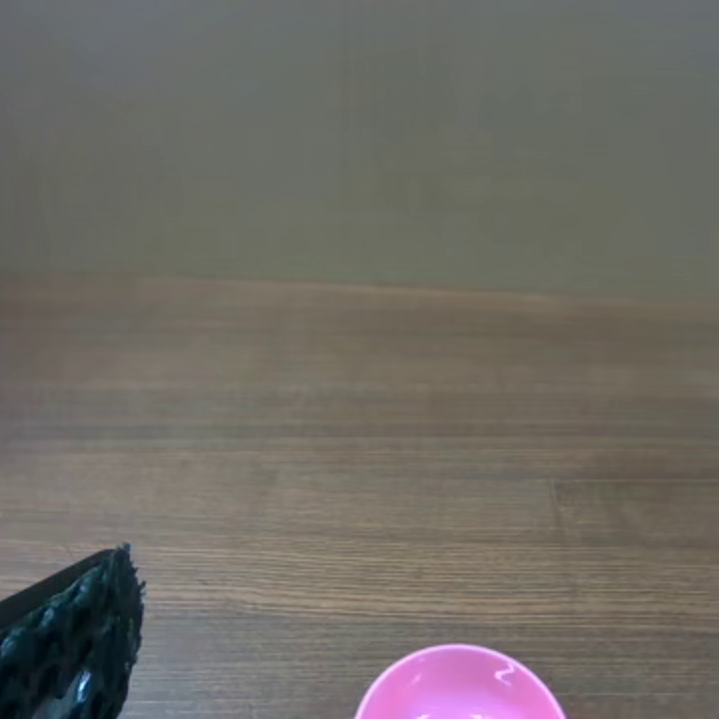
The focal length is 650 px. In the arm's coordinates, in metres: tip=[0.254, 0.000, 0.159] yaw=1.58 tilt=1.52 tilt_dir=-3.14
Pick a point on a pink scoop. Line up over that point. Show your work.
Pink scoop: at (456, 680)
Going straight down, the gripper lands: below the picture
Error right in the picture ≈ 0.009 m
Error up in the picture ≈ 0.087 m
Picture right, in the arm's axes = (cos(yaw), sin(yaw)) = (cos(1.58), sin(1.58)) = (-0.009, 1.000)
Picture up, in the arm's axes = (-sin(yaw), cos(yaw)) = (-1.000, -0.009)
Move = error right × picture right + error up × picture up = 0.009 × (-0.009, 1.000) + 0.087 × (-1.000, -0.009) = (-0.087, 0.008) m
New position = tip + move = (0.254, 0.000) + (-0.087, 0.008) = (0.167, 0.008) m
Length of the move = √((-0.087)² + 0.008²) = 0.087 m
Lined up already (within 0.02 m)? 0.087 ≥ 0.02, so no
